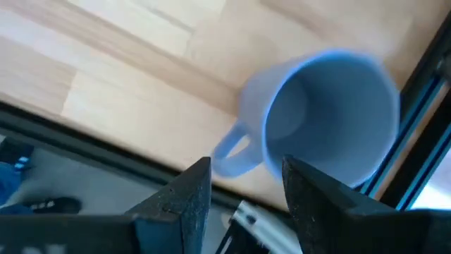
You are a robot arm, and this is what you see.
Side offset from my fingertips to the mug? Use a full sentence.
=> Measured sideways from the fingers, the position of the mug is 7.4 centimetres to the right.
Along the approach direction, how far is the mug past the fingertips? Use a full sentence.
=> For the fingertips to be even with the mug, the arm must advance 10.1 centimetres.
